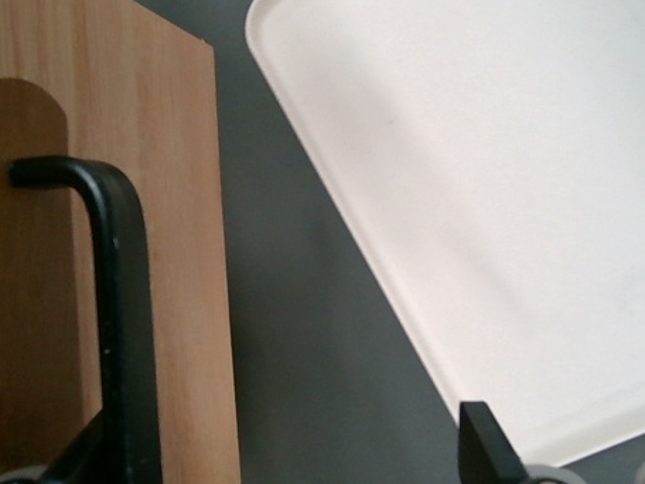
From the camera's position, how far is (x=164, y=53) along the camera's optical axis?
9.04 inches

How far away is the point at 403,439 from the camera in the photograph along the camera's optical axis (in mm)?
386

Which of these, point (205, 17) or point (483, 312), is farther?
point (205, 17)

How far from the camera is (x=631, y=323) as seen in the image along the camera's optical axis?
33.0 centimetres

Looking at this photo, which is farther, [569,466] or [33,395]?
[569,466]

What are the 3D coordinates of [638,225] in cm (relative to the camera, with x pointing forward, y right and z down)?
(32.6, 19.1, -1.0)

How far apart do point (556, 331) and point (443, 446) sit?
0.362 ft

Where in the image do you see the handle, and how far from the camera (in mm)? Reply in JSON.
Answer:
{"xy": [123, 353], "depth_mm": 122}

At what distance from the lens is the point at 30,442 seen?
0.142 meters

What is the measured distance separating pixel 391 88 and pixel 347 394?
22.0cm

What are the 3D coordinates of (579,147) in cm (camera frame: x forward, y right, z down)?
(33.5, 16.0, -5.9)

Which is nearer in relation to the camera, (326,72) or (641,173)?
(641,173)

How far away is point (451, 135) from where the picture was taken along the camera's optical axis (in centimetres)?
36.2

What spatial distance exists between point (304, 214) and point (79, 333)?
9.95 inches

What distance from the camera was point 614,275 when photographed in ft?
1.089

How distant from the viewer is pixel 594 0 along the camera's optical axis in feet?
1.073

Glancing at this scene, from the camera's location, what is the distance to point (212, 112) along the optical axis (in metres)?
0.261

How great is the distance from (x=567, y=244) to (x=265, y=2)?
0.899 feet
